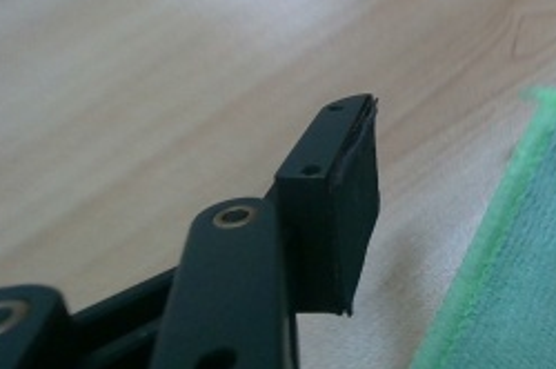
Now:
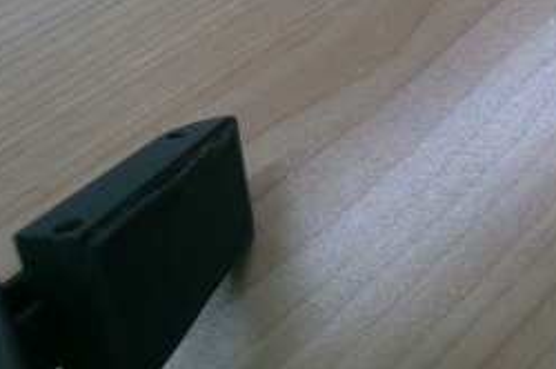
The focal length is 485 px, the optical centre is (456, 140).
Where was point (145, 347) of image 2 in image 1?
on the gripper
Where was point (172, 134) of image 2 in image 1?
on the gripper
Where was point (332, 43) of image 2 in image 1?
out of view
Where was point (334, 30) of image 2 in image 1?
out of view
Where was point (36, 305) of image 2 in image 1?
on the gripper
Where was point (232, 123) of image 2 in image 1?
on the gripper
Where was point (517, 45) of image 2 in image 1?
out of view
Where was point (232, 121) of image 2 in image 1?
on the gripper
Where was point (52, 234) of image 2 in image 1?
on the gripper
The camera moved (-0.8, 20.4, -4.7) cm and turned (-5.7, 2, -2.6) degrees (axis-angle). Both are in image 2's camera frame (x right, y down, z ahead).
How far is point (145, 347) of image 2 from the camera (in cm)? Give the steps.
Same point in image 1: it moves with the camera, so can't triangulate
Estimated depth ~ 6.0 cm
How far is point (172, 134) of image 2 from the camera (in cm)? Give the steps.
Same point in image 1: it moves with the camera, so can't triangulate
Estimated depth ~ 7.6 cm
